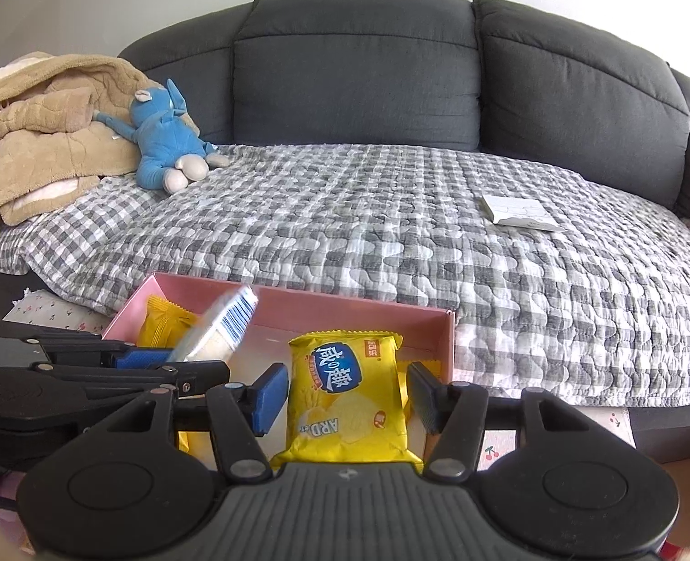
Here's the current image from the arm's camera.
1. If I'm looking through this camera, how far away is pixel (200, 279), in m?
Approx. 0.253 meters.
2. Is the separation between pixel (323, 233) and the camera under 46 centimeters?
Yep.
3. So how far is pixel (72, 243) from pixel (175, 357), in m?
Approx. 0.402 meters.
